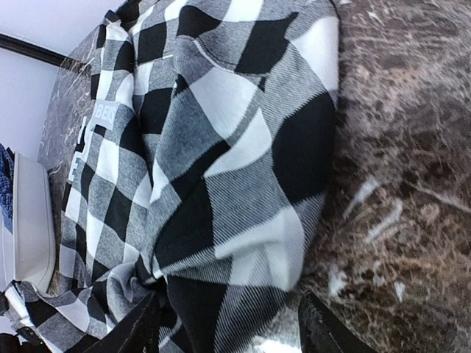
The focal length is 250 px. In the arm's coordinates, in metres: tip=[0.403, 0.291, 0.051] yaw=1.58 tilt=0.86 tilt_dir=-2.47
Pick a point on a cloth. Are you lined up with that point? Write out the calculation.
Cloth: pixel (193, 200)
Where the gripper would land if lowered straight down: (249, 296)
Gap right in the picture ~ -0.027 m
Gap up in the picture ~ 0.045 m
Picture right, in the arm's axes = (cos(yaw), sin(yaw)) = (cos(1.58), sin(1.58)) = (-0.009, 1.000)
Picture up, in the arm's axes = (-sin(yaw), cos(yaw)) = (-1.000, -0.009)
Move = gap right * picture right + gap up * picture up = -0.027 * (-0.009, 1.000) + 0.045 * (-1.000, -0.009) = (-0.045, -0.027) m
Goal = tip + move = (0.403, 0.291) + (-0.045, -0.027) = (0.358, 0.264) m
Length of the move = sqrt((-0.045)**2 + (-0.027)**2) = 0.052 m
Lined up (within 0.02 m)? 0.052 >= 0.02, so no
